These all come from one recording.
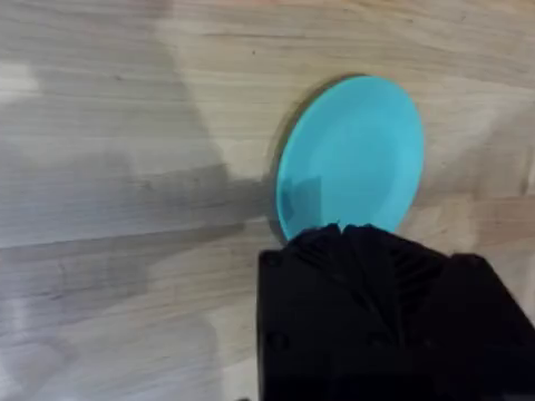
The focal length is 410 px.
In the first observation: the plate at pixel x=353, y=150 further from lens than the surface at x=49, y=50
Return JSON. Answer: {"estimate": true}
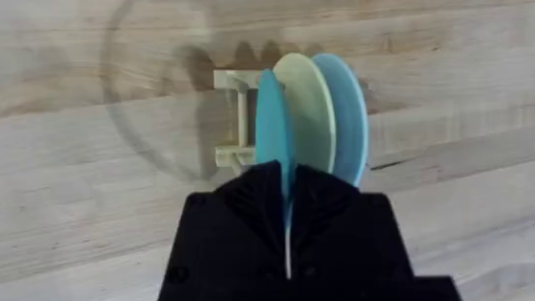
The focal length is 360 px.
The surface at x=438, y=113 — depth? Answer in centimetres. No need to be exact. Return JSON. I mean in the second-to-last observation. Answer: {"estimate_cm": 28}
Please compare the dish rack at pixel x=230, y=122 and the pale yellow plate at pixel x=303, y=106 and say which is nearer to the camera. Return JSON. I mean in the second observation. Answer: {"estimate": "pale yellow plate"}
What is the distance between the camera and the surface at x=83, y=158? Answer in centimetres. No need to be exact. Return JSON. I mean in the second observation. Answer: {"estimate_cm": 30}
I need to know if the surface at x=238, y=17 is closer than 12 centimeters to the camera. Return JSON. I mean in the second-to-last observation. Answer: {"estimate": false}
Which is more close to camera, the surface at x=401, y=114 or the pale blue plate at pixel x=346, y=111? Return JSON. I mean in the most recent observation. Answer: {"estimate": "pale blue plate at pixel x=346, y=111"}
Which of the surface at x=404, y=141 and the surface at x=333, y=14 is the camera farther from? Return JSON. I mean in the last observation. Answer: {"estimate": "surface at x=404, y=141"}
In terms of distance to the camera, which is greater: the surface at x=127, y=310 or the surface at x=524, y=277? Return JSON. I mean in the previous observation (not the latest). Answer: {"estimate": "surface at x=524, y=277"}
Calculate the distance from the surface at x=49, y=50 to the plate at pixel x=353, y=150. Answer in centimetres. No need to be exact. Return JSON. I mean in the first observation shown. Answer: {"estimate_cm": 16}
